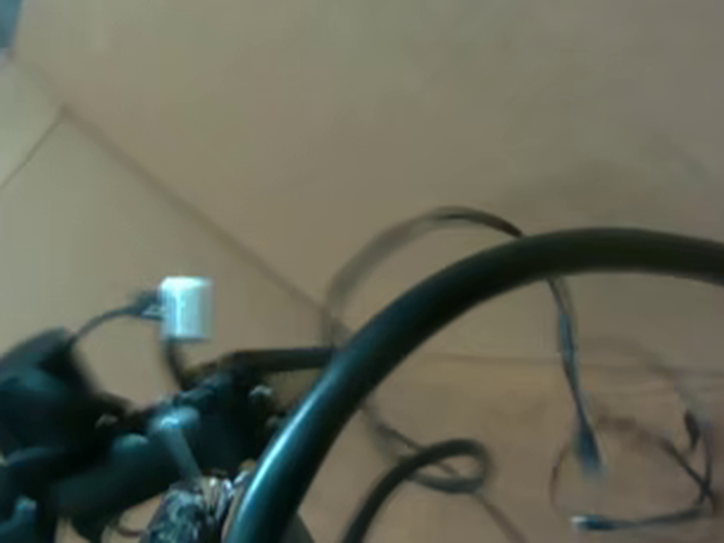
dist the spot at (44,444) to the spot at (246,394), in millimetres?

About 128 mm.

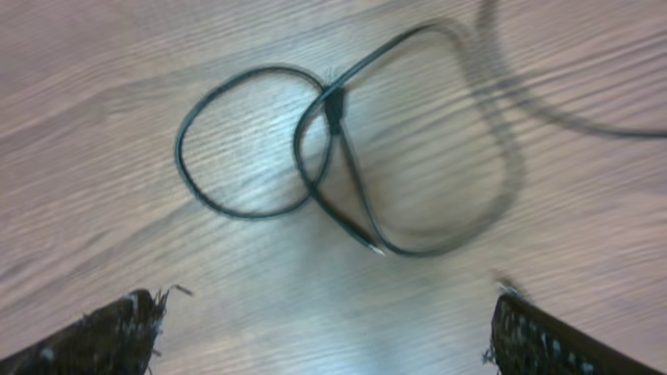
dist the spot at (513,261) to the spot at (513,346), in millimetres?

About 214 mm.

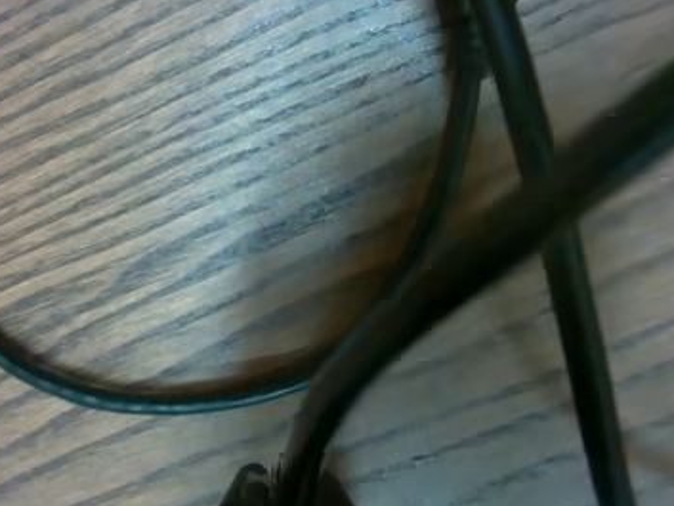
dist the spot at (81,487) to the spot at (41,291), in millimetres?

About 47 mm.

